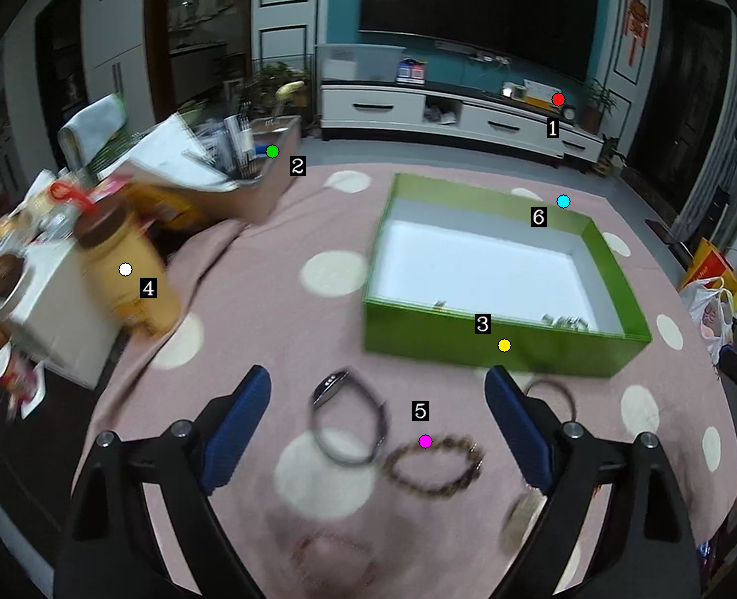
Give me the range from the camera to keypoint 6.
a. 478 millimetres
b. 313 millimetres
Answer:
a. 478 millimetres
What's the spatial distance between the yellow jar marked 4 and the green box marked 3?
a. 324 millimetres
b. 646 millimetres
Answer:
a. 324 millimetres
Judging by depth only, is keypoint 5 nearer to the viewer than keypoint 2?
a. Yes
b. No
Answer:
a. Yes
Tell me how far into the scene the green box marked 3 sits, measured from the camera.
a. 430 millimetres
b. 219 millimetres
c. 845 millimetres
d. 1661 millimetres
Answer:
b. 219 millimetres
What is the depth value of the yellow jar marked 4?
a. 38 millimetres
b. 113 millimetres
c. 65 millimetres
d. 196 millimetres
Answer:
d. 196 millimetres
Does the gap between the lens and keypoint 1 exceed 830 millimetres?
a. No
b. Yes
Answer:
b. Yes
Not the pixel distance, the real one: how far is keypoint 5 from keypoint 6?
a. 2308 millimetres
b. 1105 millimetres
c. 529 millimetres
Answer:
c. 529 millimetres
